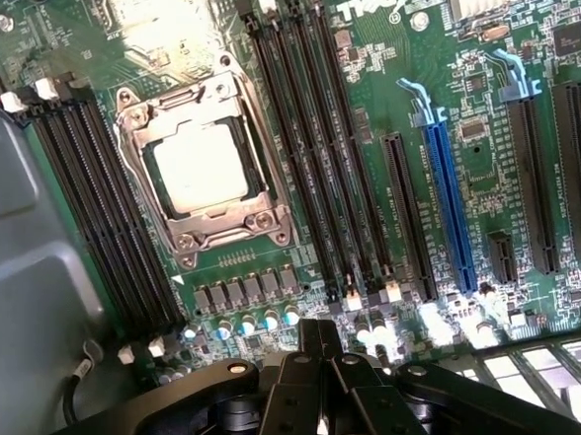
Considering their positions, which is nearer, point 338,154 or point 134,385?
point 338,154

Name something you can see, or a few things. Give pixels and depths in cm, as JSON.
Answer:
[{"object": "cpu", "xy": [200, 162], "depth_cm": 19.8}]

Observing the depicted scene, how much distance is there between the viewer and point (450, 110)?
0.19 meters

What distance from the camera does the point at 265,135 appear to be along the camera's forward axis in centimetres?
19.8

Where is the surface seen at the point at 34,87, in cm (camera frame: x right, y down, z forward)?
(-12.6, -6.4, 18.8)

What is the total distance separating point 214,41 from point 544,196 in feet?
0.57

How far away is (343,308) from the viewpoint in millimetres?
203

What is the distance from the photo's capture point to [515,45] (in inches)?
7.06

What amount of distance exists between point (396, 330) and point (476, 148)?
107mm

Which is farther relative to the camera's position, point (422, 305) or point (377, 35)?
point (422, 305)

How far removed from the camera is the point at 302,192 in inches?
7.90

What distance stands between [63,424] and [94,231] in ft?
0.33

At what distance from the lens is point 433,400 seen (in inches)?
3.72

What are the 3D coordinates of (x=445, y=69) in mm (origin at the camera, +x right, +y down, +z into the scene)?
(73, -70, 184)

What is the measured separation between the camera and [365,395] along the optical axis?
0.284ft

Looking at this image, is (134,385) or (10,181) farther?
(134,385)

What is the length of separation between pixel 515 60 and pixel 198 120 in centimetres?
14.5

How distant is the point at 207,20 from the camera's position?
0.19 m
